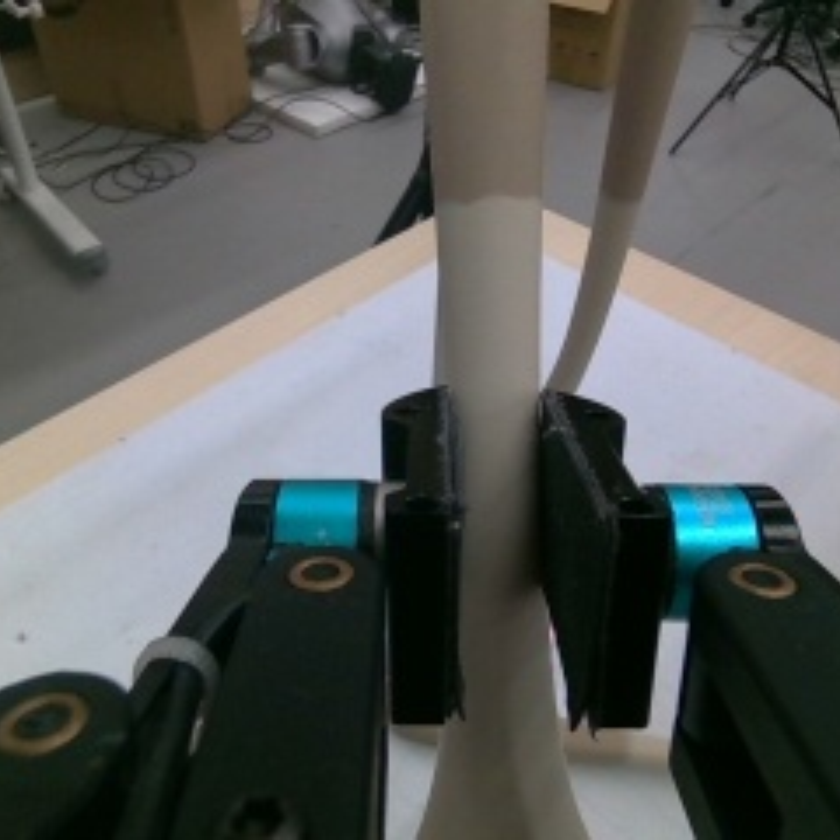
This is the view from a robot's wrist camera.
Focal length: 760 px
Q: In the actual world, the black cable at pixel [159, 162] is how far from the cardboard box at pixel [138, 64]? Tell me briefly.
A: roughly 28.0 centimetres
